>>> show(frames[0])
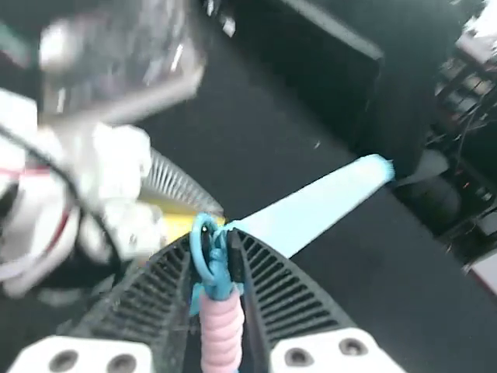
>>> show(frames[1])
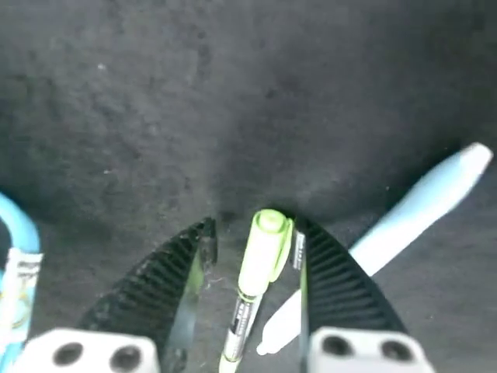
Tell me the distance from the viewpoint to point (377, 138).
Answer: 103mm
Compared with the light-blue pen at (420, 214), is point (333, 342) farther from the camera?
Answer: nope
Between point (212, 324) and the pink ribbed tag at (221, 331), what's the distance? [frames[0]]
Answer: 4mm
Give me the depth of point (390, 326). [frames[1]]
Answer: 83mm
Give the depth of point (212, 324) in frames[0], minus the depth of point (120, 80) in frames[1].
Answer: 31mm
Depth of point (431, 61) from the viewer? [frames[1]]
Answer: 86mm
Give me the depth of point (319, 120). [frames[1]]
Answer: 100mm
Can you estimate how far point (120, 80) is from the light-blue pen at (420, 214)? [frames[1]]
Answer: 98mm
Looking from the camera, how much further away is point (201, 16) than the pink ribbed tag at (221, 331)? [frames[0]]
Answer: 431mm
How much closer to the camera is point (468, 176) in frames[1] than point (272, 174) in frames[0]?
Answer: 289mm
